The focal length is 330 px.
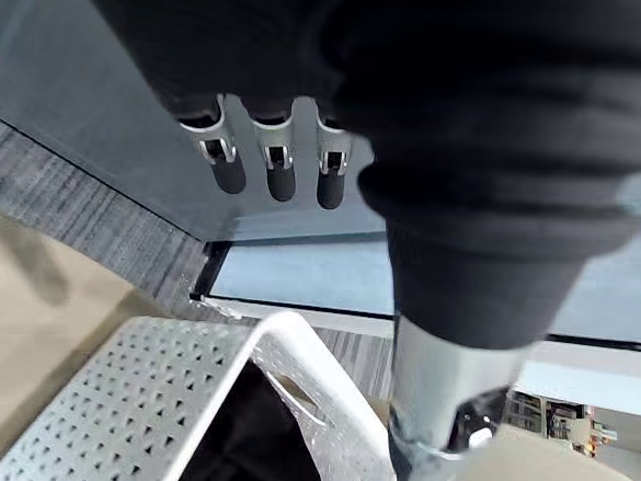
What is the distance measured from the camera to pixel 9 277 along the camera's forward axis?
20.5 cm

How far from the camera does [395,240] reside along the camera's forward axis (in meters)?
0.08

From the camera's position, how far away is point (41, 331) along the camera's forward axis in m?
0.22

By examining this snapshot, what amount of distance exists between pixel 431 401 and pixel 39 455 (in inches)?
8.04

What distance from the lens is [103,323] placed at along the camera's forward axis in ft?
0.80

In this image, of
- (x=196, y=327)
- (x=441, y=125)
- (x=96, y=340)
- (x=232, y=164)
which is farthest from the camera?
(x=96, y=340)

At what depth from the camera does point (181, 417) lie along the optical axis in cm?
15.3

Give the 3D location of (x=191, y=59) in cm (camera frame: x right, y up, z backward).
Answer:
(-2.3, 3.3, -6.2)

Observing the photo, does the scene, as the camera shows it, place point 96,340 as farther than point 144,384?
Yes

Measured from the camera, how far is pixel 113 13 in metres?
0.06

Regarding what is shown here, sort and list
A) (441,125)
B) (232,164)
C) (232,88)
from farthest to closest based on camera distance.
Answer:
(232,164) → (232,88) → (441,125)

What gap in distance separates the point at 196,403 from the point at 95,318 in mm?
135

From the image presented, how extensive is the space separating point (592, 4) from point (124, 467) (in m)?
0.20

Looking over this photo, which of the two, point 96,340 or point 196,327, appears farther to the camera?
point 96,340

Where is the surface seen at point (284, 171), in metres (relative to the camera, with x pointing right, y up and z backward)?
(-0.020, 0.038, -0.187)

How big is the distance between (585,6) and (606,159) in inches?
0.74

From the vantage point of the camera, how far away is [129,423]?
0.537ft

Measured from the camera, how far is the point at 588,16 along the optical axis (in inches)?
1.32

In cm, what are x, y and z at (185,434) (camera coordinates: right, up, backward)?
(-6.0, -8.6, -14.4)

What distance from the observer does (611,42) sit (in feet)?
0.11

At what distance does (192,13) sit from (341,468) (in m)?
0.37
